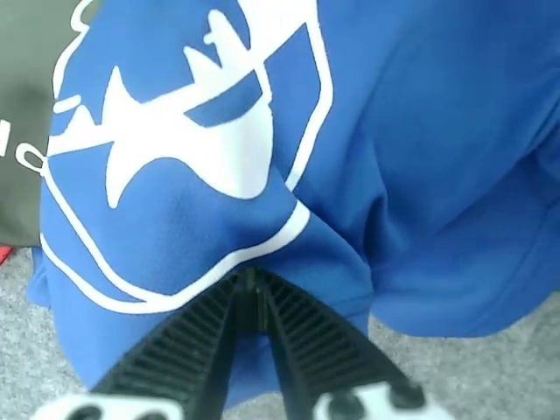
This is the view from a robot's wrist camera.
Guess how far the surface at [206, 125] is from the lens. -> The surface at [206, 125] has a depth from the camera of 11.0 centimetres.
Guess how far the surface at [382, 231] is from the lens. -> The surface at [382, 231] has a depth from the camera of 13.9 centimetres.
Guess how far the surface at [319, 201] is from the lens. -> The surface at [319, 201] has a depth from the camera of 12.9 centimetres.
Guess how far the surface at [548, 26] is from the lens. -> The surface at [548, 26] has a depth from the camera of 12.7 centimetres.
